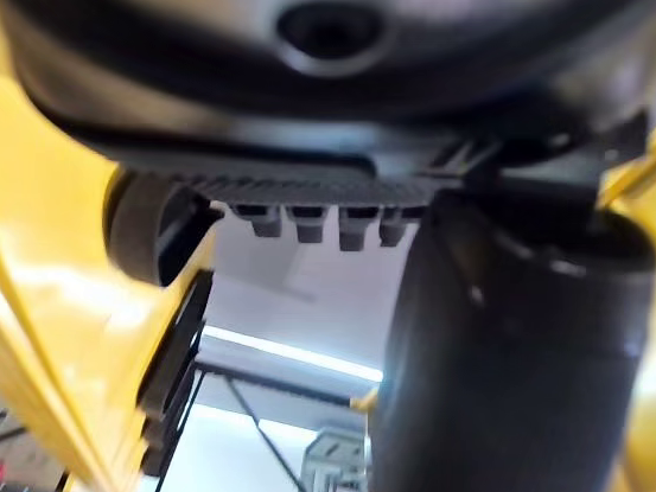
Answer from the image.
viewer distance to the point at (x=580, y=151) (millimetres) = 53
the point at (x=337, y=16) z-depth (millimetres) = 47
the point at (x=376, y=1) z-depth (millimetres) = 45
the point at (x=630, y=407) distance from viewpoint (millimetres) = 46
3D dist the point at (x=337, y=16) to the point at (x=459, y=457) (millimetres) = 65
